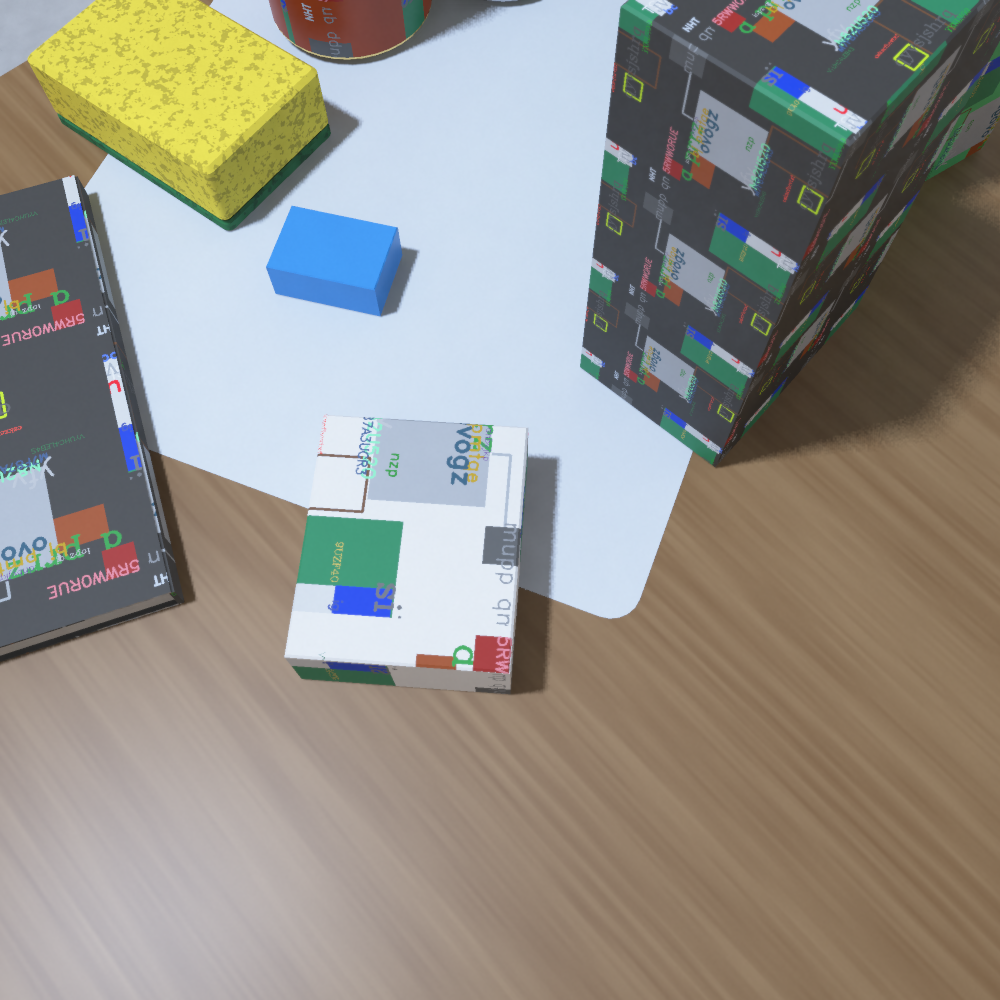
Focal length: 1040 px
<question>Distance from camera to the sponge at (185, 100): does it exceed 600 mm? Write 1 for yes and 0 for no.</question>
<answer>0</answer>
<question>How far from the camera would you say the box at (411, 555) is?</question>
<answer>About 341 mm.</answer>
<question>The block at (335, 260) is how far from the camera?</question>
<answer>About 402 mm.</answer>
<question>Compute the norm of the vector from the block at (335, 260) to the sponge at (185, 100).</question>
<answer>About 90 mm.</answer>
